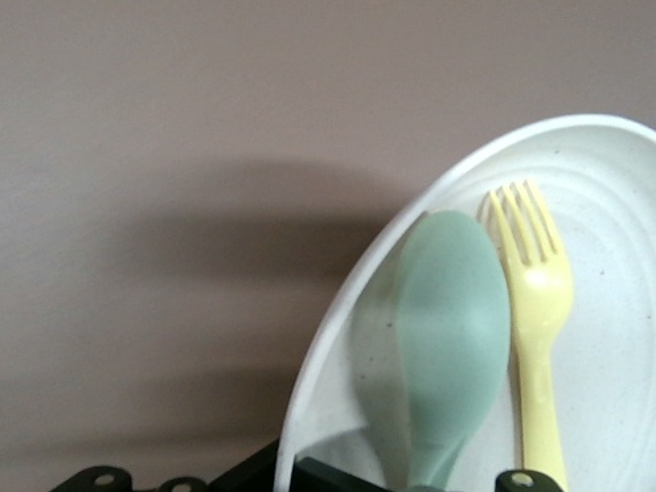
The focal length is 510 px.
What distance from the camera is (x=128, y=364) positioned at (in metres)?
0.219

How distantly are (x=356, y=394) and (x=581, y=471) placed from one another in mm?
110

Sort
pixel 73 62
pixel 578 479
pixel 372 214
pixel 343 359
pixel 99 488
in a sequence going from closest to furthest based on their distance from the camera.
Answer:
pixel 99 488 < pixel 343 359 < pixel 578 479 < pixel 73 62 < pixel 372 214

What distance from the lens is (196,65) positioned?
225mm

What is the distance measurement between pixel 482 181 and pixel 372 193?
9.6 cm

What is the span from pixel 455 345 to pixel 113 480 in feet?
0.290

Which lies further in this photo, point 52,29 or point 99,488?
point 52,29

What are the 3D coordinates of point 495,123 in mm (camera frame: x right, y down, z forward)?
(86, -63, 267)

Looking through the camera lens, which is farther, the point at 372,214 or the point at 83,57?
the point at 372,214

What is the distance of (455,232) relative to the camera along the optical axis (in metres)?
0.144

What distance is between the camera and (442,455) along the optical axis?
0.144m

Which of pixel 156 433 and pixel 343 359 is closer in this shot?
pixel 343 359

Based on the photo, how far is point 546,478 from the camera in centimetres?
10.6

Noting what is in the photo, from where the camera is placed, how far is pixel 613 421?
0.636ft

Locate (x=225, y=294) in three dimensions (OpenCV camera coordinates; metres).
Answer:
(-0.046, 0.022, 0.230)

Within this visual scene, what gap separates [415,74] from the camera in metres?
0.253

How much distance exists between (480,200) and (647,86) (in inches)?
8.02

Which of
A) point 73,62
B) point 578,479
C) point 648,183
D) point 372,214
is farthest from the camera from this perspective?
point 372,214

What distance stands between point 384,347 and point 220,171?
0.119m

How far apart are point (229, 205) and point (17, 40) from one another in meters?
0.103

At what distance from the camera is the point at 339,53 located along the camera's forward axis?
24.2cm

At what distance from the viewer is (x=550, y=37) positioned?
0.275 meters

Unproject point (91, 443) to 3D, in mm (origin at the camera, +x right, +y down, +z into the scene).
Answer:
(-102, 85, 215)
